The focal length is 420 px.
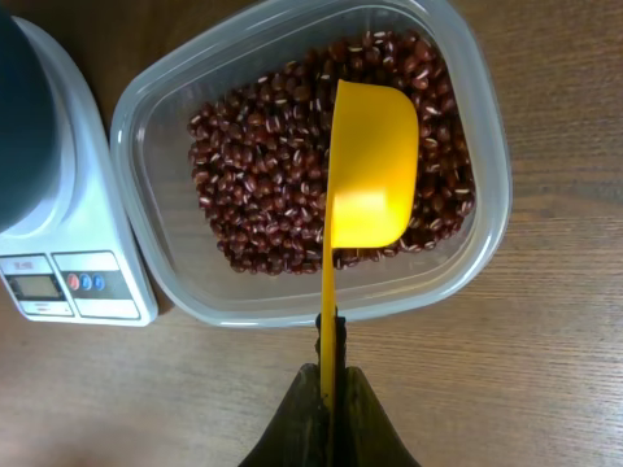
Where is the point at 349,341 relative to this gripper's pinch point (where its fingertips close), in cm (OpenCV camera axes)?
(1.8, 3.1, 15.9)

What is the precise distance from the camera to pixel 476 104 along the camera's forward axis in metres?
0.18

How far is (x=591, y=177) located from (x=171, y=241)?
0.821ft

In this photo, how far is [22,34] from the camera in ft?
0.77

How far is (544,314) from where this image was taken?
20.0 cm

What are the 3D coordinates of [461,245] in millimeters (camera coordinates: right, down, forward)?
(76, 6, 209)

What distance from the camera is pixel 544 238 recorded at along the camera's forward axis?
0.627 ft

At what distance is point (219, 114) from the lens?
241 millimetres

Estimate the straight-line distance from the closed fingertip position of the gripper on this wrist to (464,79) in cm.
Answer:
14.2

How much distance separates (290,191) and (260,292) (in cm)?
7.8

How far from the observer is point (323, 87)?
20.7 cm

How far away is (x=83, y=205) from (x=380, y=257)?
0.20m

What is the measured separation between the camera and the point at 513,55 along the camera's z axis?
177 millimetres

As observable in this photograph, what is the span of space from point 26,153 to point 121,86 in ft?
0.25

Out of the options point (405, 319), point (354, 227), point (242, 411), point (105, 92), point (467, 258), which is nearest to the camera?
point (354, 227)

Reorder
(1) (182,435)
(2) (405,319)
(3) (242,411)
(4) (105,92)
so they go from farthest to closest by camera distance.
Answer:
(1) (182,435) > (3) (242,411) > (4) (105,92) > (2) (405,319)

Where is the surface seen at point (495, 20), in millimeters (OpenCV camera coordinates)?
(80, -93, 177)

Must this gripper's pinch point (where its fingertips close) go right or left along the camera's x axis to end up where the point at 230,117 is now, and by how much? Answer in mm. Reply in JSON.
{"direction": "left", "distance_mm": 51}

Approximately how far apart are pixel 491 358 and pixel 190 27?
0.25 metres

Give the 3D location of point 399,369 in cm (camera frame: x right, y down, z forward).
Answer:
(5.2, 8.0, 24.4)

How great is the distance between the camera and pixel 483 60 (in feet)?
0.59

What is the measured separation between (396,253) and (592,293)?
94 mm

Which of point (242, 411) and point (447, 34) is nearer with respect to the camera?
point (447, 34)

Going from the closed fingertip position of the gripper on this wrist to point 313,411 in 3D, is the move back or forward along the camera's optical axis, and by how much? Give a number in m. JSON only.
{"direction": "back", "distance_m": 0.024}

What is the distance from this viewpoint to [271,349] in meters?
0.28

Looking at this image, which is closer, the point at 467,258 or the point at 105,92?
the point at 467,258

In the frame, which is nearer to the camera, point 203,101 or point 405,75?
point 405,75
